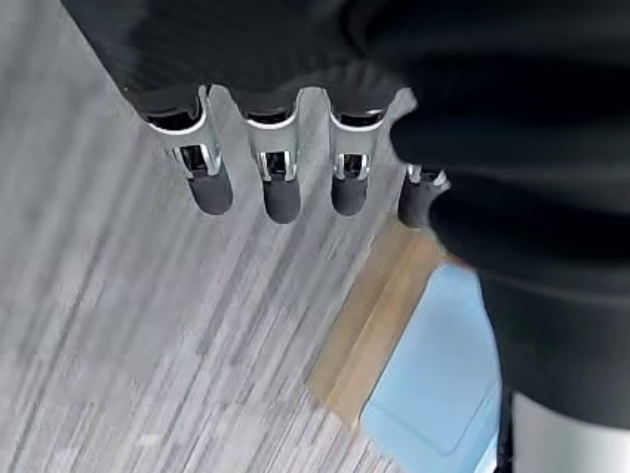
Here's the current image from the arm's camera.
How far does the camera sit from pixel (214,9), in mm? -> 77 millimeters
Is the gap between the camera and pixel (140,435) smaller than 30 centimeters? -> no
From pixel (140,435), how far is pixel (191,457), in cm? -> 14 centimeters
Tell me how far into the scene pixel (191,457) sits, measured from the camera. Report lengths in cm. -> 85 centimeters
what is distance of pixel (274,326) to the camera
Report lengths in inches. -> 35 inches
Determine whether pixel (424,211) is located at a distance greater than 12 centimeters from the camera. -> yes
